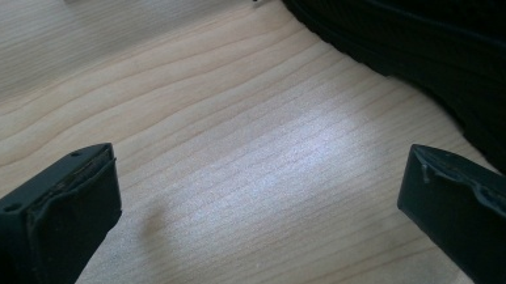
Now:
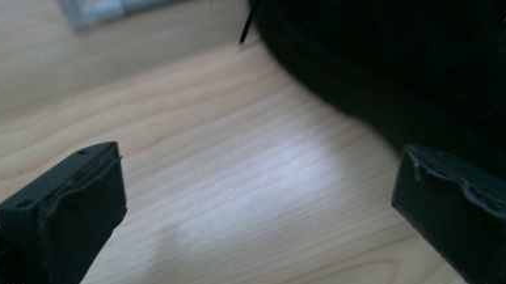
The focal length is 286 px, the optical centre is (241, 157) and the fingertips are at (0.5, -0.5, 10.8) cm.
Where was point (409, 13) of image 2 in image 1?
out of view
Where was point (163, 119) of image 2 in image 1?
[169, 92]
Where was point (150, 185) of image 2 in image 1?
[157, 167]
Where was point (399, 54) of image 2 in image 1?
out of view
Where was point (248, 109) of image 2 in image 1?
[267, 74]
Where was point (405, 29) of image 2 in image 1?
out of view
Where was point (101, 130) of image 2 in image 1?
[100, 108]
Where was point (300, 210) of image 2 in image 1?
[337, 189]
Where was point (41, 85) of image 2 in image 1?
[31, 63]
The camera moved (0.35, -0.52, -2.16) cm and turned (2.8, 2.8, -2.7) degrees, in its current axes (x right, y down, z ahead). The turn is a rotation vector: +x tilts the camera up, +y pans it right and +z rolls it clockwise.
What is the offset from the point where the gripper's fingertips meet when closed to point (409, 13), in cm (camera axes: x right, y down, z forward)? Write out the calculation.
In image 1: out of view, so can't triangulate
Depth by eye ≈ 12.6 cm
Right of the camera = (x − centre x) × depth / focal length = (409 − 241) × 12.6 / 286 = 7.4 cm
Down from the camera = (y − centre y) × depth / focal length = (13 − 157) × 12.6 / 286 = -6.3 cm
Offset = (right, down, depth) − fingertips = (7.4, -6.3, 12.6) − (0.5, -0.5, 10.8) = (6.9, -5.8, 1.8) cm
Is that point where the fingertips would close? no
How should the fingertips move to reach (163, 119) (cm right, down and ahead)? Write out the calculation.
In image 1: (169, 92)
Lens distortion: small
With the camera's turn undone = (169, 92) rotated by (-2.8, -2.8, 2.7) degrees = (158, 102)
Parallax in y = 102 − 119 = -17 px
Pixels from centre = 102 − 157 = -55 px
Depth = (focal length × move down − pixels from centre × move ahead) / parallax = (286 × (-0.52) − (-55) × (-2.16)) / (-17) = (-148.72 − 118.8) / (-17) = -267.52 / (-17) = 15.7 cm
Right of the camera = (x − centre x) × depth / focal length = (163 − 241) × 15.7 / 286 = -4.3 cm
Down from the camera = (y − centre y) × depth / focal length = (119 − 157) × 15.7 / 286 = -2.1 cm
Offset = (right, down, depth) − fingertips = (-4.3, -2.1, 15.7) − (0.5, -0.5, 10.8) = (-4.8, -1.6, 4.9) cm
Is that point where the fingertips would close? no
